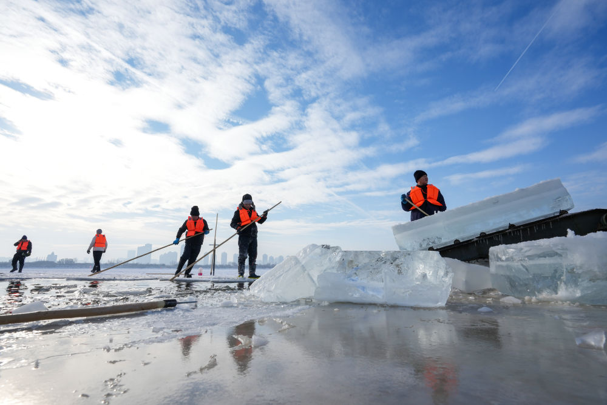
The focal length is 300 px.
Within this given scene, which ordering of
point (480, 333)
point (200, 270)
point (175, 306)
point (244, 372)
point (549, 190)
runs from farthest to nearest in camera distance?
point (200, 270) > point (549, 190) > point (175, 306) > point (480, 333) > point (244, 372)

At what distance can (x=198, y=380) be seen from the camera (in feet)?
3.59

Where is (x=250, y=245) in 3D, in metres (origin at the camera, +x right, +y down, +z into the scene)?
(-1.63, 1.32, 9.16)

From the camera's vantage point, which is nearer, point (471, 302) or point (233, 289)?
point (471, 302)

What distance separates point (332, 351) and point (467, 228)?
17.9 ft

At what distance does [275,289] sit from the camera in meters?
3.83

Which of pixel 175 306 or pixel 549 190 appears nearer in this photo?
pixel 175 306

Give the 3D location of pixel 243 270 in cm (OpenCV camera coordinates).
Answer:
(-189, 215, 942)

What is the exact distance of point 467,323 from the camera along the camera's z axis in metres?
2.17

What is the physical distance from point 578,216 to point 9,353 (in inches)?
277

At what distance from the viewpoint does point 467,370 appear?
3.82 ft

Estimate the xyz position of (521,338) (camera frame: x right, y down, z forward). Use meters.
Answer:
(1.23, 0.77, 1.68)

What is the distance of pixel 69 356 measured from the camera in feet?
4.65

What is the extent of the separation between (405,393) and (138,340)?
1519 mm

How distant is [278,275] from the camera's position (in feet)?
13.1

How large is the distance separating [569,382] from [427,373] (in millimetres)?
455

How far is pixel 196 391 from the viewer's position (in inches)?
39.4

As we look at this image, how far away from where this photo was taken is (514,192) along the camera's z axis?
18.1 ft

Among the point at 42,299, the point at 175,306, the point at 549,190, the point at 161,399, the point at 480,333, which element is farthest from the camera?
the point at 549,190

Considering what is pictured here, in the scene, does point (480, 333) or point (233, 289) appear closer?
point (480, 333)

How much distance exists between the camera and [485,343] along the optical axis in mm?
1571

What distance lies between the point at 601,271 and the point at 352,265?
105 inches

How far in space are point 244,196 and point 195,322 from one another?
7.21 metres
